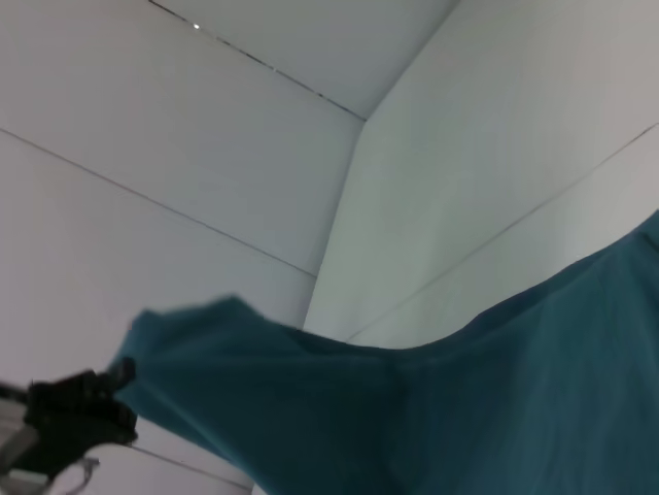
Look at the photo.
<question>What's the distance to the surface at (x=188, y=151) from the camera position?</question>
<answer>1.141 metres from the camera.</answer>
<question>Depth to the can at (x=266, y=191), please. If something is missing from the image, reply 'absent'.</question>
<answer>absent</answer>
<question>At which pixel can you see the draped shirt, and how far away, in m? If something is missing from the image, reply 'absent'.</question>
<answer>(x=431, y=411), 0.459 metres</answer>
